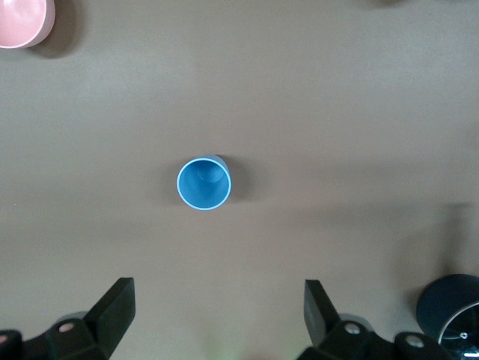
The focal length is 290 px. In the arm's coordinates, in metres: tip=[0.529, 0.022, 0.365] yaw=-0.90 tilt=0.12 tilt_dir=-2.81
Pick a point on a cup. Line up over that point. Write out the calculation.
Cup: pixel (203, 181)
Where the gripper would land: (241, 168)
Error right in the picture ~ -0.066 m
Error up in the picture ~ -0.023 m
Picture right, in the arm's axes = (cos(yaw), sin(yaw)) = (cos(-0.90), sin(-0.90)) = (0.622, -0.783)
Picture up, in the arm's axes = (-sin(yaw), cos(yaw)) = (0.783, 0.622)
Move = error right * picture right + error up * picture up = -0.066 * (0.622, -0.783) + (-0.023) * (0.783, 0.622) = (-0.059, 0.037) m
Target = tip + move = (0.529, 0.022) + (-0.059, 0.037) = (0.470, 0.059) m
Length of the move = sqrt((-0.059)**2 + 0.037**2) = 0.070 m
Lined up before moving (within 0.02 m)? 0.070 >= 0.02, so no
